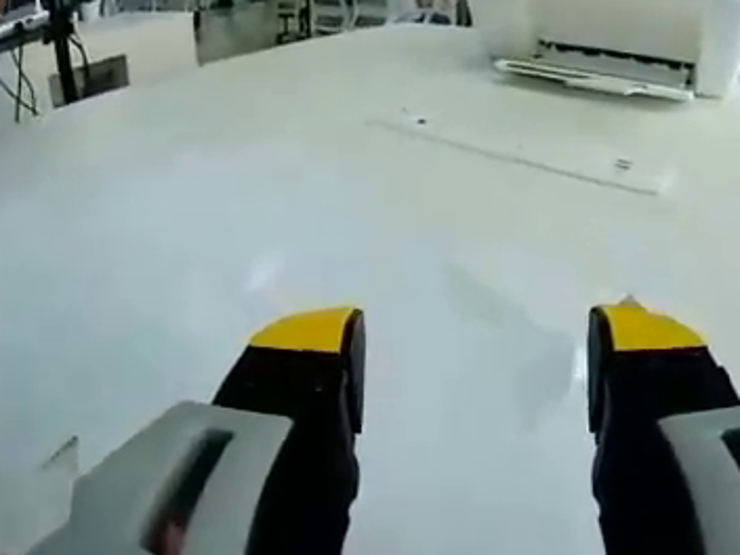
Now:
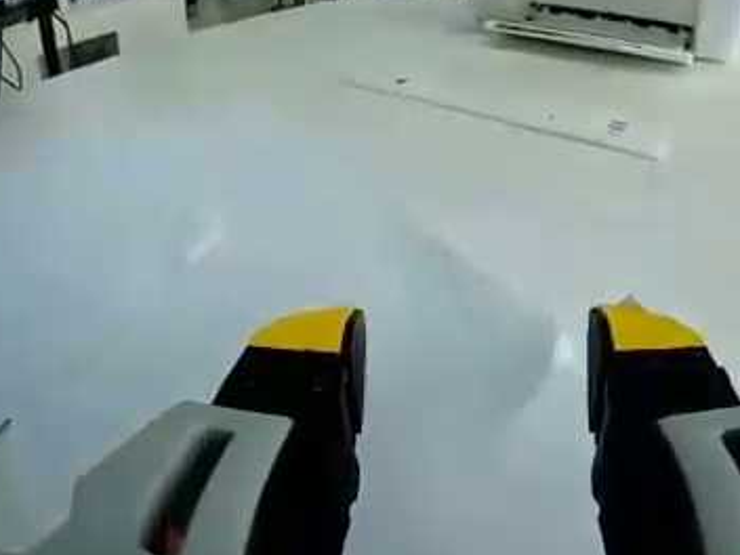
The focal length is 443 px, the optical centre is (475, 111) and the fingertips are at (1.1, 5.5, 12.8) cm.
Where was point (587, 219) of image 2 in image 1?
[595, 252]
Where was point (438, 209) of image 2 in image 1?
[455, 243]
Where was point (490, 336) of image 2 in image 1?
[503, 360]
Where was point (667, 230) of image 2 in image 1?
[668, 260]
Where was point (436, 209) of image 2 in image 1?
[453, 243]
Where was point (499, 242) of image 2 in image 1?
[513, 274]
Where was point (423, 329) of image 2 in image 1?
[437, 351]
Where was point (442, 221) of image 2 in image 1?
[459, 255]
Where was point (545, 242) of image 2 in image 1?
[556, 274]
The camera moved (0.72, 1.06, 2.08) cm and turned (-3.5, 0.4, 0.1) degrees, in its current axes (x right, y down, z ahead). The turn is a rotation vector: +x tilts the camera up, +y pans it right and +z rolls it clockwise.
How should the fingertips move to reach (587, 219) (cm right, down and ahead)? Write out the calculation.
In image 1: (595, 252)
Lens distortion: small
Without the rotation = (595, 252) rotated by (3.5, -0.4, -0.1) degrees = (590, 222)
Disparity in x = 590 - 587 = 3 px, too small to triangulate
Estimated depth ≈ 21.0 cm
Right of the camera ≈ 5.6 cm
Down from the camera ≈ 5.3 cm
From the fingertips = (right, down, depth) - fingertips = (5.6, 5.3, 21.0) - (1.1, 5.5, 12.8) = (4.5, -0.2, 8.2) cm
Would the fingertips close on that exact spot? no
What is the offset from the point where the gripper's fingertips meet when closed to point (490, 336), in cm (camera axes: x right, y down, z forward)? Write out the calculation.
In image 1: (503, 360)
Lens distortion: too large to triangulate
Estimated depth ≈ 14.3 cm
Right of the camera ≈ 0.6 cm
Down from the camera ≈ 8.0 cm
From the fingertips = (right, down, depth) - fingertips = (0.6, 8.0, 14.3) - (1.1, 5.5, 12.8) = (-0.5, 2.5, 1.5) cm
Would the fingertips close on that exact spot? no
